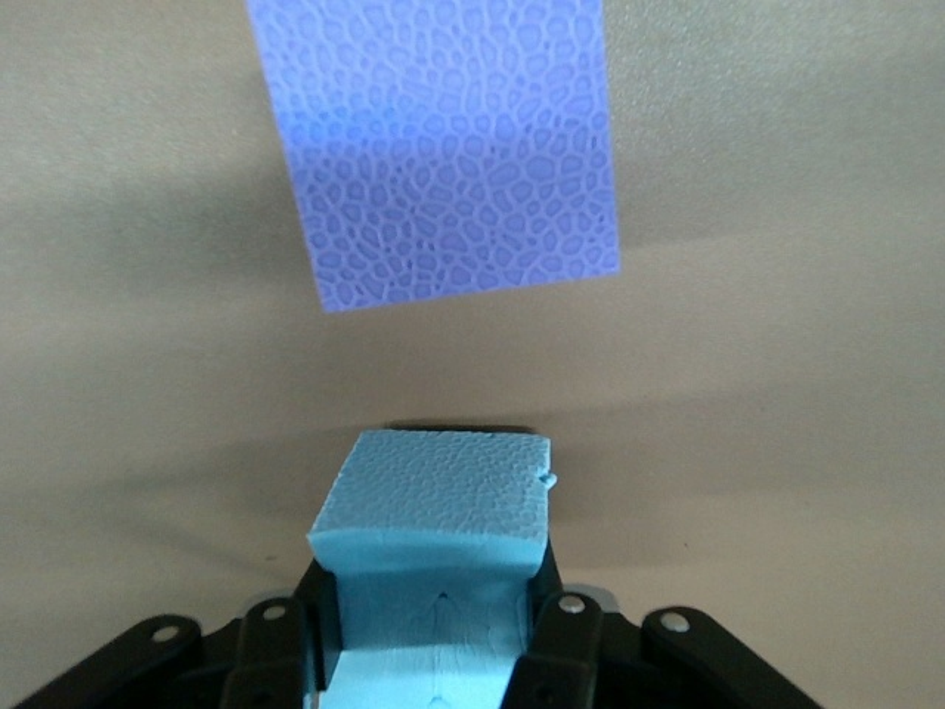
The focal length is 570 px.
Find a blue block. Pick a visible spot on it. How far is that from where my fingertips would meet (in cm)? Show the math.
Where the fingertips would meet: pixel (438, 564), depth ≈ 16.4 cm
Blue block: pixel (445, 124), depth ≈ 13.2 cm
Forward = object depth − fingertip depth = 13.2 − 16.4 = -3.2 cm
Right of the fingertips ≈ 0.4 cm
Down from the fingertips ≈ -11.4 cm
Straight-line distance = √(forward² + right² + down²) = √((-3.2)² + 0.4² + (-11.4)²) = 11.8 cm
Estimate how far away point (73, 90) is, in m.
0.152
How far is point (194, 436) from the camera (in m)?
0.188
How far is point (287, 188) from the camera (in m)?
0.158
